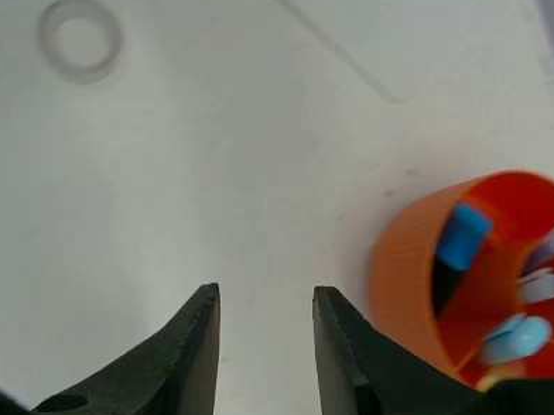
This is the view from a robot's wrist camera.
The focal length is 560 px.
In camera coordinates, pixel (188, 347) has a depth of 10 centimeters.
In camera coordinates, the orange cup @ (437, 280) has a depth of 33 centimeters.
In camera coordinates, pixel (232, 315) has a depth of 37 centimeters.
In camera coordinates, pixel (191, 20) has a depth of 39 centimeters.
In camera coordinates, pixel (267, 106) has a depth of 40 centimeters.
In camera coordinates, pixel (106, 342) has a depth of 35 centimeters.
